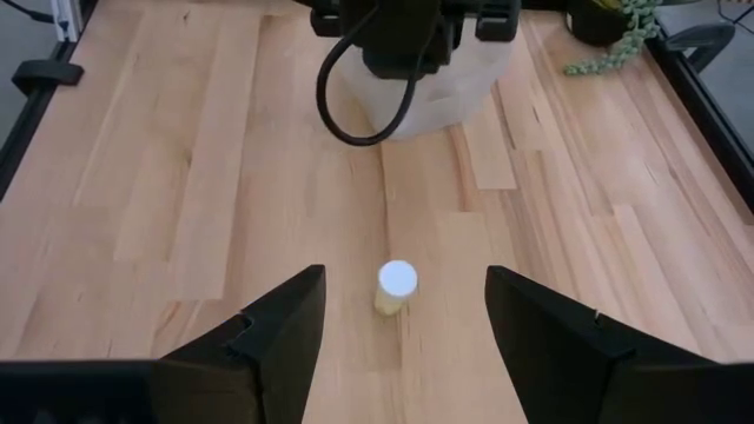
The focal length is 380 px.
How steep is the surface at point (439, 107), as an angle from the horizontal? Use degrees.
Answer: Approx. 90 degrees.
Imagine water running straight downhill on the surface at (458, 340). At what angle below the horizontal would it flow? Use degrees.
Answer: Approx. 0 degrees.
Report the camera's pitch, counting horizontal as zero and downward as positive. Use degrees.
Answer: Approx. 60 degrees.
